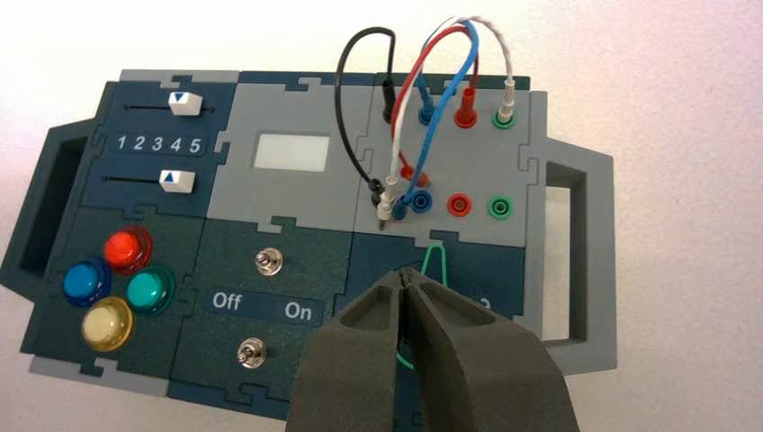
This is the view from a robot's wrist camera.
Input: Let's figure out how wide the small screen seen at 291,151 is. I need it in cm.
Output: The small screen seen at 291,151: about 2.5 centimeters.
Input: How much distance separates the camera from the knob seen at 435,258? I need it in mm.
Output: 220 millimeters from the camera.
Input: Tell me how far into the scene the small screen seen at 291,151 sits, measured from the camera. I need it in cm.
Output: Maybe 25.4 centimeters.
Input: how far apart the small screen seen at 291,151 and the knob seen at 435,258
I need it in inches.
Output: They're about 4.6 inches apart.
